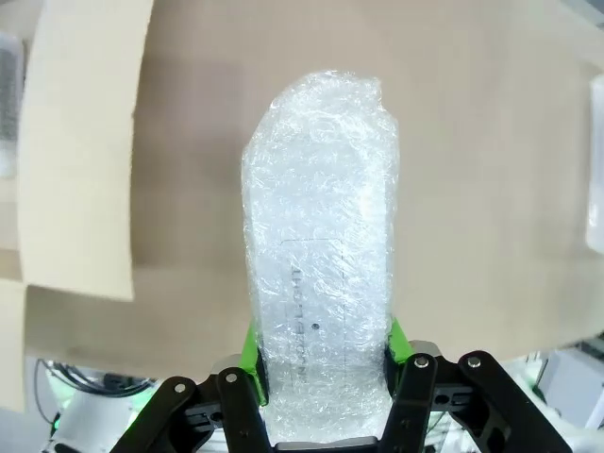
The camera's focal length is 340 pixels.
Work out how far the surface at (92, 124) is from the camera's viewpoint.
21.1 centimeters
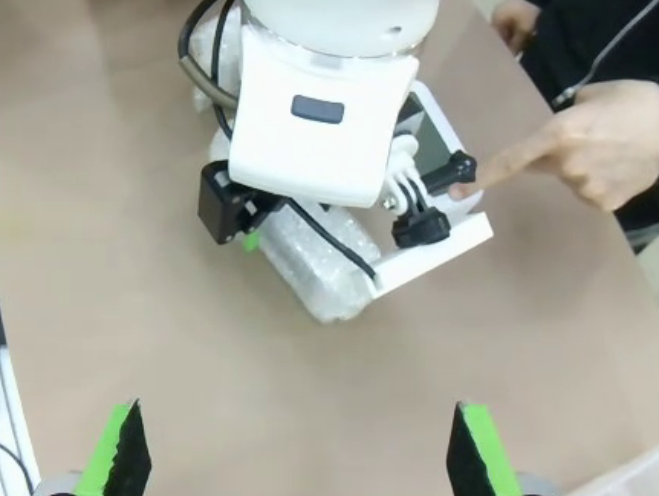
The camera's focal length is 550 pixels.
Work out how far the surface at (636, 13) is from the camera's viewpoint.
51.2 centimeters
